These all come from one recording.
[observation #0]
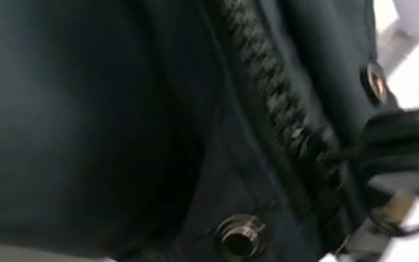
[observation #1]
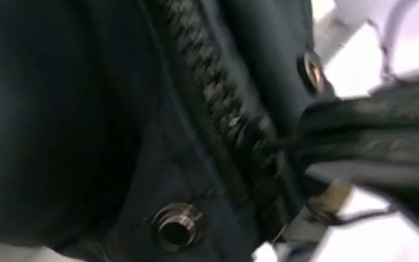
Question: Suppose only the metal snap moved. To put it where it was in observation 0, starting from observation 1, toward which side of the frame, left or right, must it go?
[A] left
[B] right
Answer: B

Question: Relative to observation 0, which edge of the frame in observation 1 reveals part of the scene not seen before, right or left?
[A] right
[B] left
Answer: A

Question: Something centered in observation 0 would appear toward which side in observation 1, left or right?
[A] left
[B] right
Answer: A

